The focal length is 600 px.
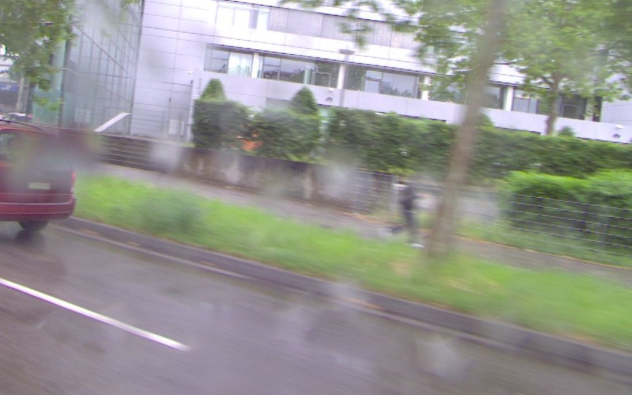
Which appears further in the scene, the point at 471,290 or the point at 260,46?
the point at 260,46

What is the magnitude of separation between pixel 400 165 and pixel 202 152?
274 inches

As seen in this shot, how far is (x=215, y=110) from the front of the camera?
21130mm

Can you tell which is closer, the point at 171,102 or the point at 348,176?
the point at 348,176

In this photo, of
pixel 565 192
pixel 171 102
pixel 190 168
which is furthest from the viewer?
pixel 171 102

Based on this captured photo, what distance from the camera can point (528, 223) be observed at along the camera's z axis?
659 inches

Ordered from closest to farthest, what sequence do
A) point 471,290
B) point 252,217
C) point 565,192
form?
point 471,290
point 252,217
point 565,192

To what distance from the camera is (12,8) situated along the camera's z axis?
14101mm

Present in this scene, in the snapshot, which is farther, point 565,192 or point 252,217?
point 565,192

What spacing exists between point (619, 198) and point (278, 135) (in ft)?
32.5

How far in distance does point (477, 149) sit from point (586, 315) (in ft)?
8.62

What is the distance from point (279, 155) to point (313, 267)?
42.3 feet

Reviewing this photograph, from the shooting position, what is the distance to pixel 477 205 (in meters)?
19.2

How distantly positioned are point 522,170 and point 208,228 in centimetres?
1421

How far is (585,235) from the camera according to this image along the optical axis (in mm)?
17297

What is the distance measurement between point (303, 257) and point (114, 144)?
61.2ft

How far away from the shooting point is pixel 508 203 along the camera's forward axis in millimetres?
17526

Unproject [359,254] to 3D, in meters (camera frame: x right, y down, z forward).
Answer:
(0.62, 0.83, 9.29)

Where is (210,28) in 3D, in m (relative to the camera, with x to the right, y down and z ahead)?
(-8.81, -13.58, 48.20)

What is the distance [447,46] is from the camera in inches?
445

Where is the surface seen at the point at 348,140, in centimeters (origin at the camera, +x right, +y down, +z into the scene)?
(100, -177, 1940)

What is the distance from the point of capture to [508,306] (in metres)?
7.14

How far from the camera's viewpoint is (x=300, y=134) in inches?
801
